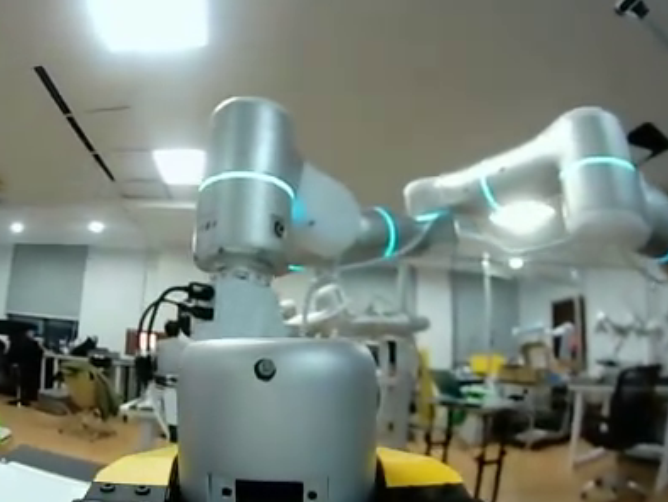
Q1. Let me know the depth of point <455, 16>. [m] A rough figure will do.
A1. 1.6 m

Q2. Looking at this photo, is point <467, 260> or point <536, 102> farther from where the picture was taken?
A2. point <467, 260>

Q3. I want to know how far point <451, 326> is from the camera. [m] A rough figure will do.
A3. 4.6 m

